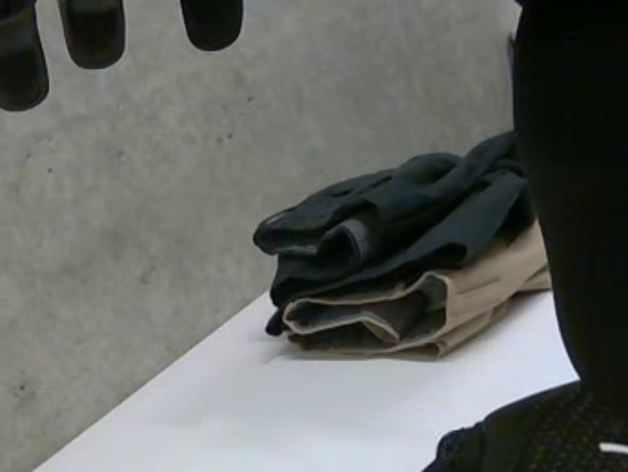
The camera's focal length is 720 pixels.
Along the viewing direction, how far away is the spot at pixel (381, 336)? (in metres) 0.615 m or so.
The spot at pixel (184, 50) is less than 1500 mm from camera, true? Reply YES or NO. YES
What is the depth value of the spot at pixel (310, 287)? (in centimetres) 64.1 cm or so.
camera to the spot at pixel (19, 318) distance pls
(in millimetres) I'd say 697 mm.
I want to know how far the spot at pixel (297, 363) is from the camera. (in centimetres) Estimated at 67.7 cm.
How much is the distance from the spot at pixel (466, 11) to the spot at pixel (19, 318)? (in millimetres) Around 1224 mm.
